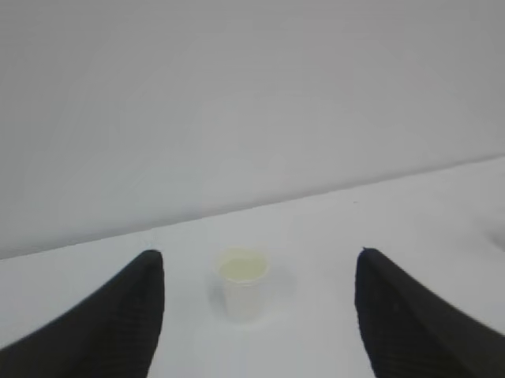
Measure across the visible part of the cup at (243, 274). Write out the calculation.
Physical span: about 9.7 cm
Endpoints: (243, 249), (243, 321)
Span in pixels = 321 - 249 = 72 px
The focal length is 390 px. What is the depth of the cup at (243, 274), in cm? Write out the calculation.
Distance = focal length * physical span / span in pixels = 390 * 9.7 / 72 = 52.5 cm
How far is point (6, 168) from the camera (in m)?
0.630
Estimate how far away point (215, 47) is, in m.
0.606
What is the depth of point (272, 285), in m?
0.589
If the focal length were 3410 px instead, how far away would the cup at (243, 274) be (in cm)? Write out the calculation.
Distance = focal length * physical span / span in pixels = 3410 * 9.7 / 72 = 459.4 cm
